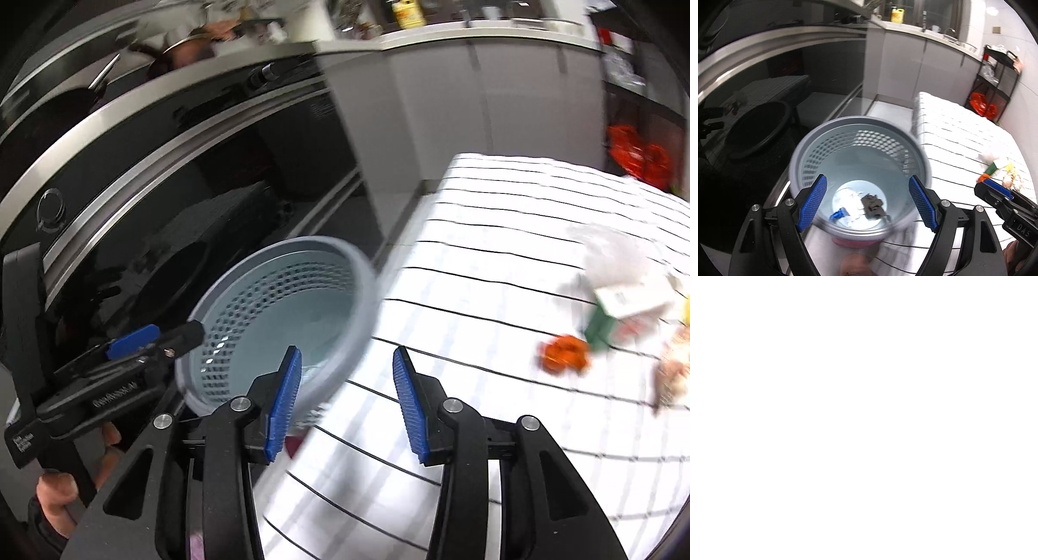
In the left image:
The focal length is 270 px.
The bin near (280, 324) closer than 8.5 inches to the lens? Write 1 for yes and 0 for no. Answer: 0
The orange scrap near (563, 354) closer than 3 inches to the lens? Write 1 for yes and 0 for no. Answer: 0
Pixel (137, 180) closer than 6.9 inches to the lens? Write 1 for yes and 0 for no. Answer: 0
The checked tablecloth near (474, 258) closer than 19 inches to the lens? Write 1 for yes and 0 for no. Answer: 1
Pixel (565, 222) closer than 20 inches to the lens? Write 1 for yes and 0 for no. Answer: 1
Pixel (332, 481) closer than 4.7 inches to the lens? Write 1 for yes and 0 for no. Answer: 0
